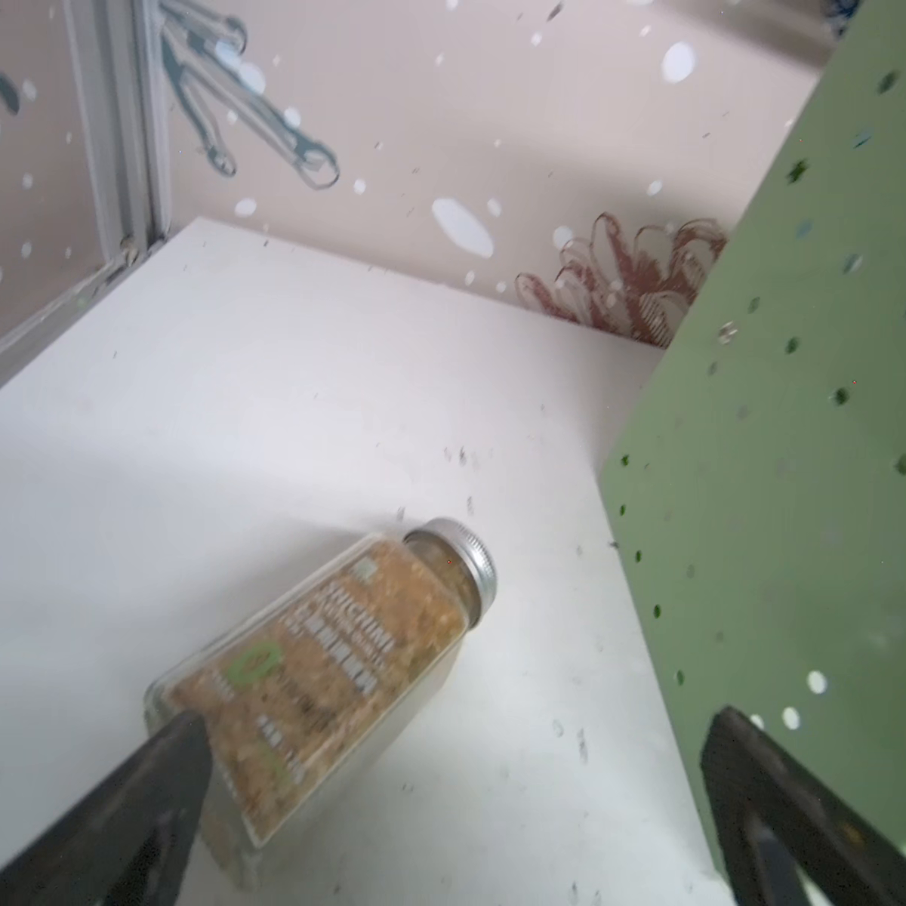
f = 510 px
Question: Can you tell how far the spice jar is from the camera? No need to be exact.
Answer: About 14cm.

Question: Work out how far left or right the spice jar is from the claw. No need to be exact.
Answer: Left 4cm.

